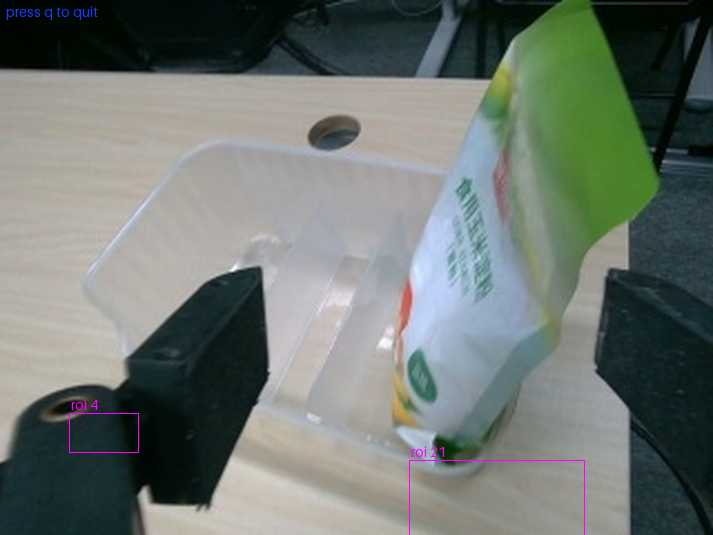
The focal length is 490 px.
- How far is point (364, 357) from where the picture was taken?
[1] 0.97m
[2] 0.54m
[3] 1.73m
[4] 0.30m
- 4
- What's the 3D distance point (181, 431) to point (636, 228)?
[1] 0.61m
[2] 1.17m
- 2
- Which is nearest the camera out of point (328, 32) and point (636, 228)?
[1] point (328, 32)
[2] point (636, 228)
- 2
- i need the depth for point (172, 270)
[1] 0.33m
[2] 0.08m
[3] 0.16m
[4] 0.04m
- 1
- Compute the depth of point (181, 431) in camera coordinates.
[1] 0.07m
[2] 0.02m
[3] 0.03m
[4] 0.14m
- 1
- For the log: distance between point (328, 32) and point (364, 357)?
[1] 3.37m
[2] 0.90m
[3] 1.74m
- 3
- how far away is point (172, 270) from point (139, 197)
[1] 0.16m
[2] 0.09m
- 1
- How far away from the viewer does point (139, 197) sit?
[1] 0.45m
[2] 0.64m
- 1
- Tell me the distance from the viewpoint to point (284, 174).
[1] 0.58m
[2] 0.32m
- 2
